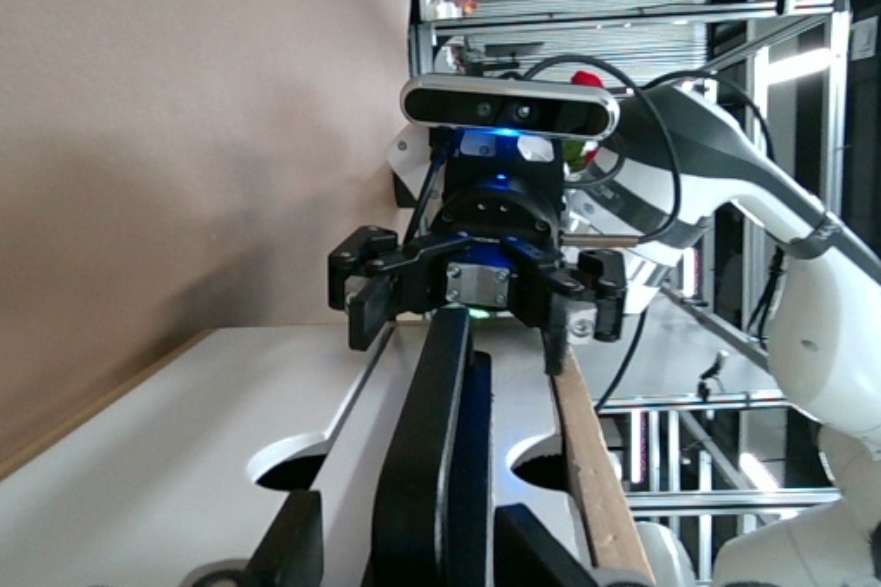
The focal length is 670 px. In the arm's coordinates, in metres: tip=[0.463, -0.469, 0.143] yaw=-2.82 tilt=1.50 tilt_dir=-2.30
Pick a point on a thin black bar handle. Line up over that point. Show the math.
Thin black bar handle: at (430, 421)
Going straight down, the gripper lands at: (411, 526)
Error right in the picture ≈ -0.017 m (as if seen from straight overhead; perspective puts the point's pixel right of the landing spot)
Error up in the picture ≈ 0.022 m
Picture right, in the arm's axes = (cos(yaw), sin(yaw)) = (cos(-2.82), sin(-2.82)) = (-0.949, -0.316)
Picture up, in the arm's axes = (-sin(yaw), cos(yaw)) = (0.316, -0.949)
Move = error right × picture right + error up × picture up = -0.017 × (-0.949, -0.316) + 0.022 × (0.316, -0.949) = (0.023, -0.016) m
Goal = tip + move = (0.463, -0.469) + (0.023, -0.016) = (0.486, -0.485) m
Distance to move = √(0.023² + (-0.016)²) = 0.028 m
Lined up before moving (within 0.02 m)? 0.028 ≥ 0.02, so no
